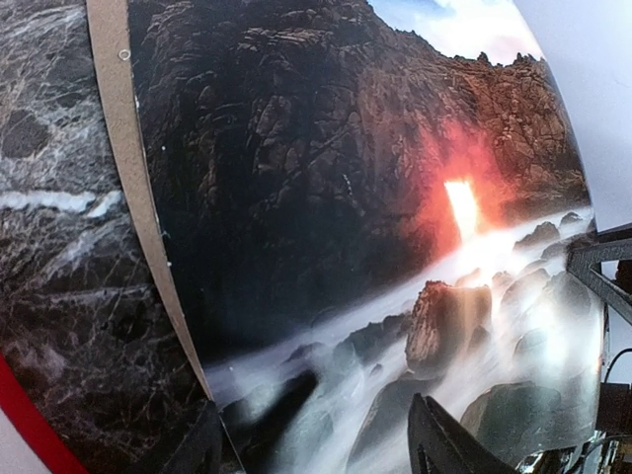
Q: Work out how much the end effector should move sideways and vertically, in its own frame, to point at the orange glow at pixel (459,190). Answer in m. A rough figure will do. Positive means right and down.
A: [0.08, -0.04]
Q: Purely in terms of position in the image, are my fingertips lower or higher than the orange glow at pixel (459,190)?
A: lower
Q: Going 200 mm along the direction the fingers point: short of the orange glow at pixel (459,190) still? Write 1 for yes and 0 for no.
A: 0
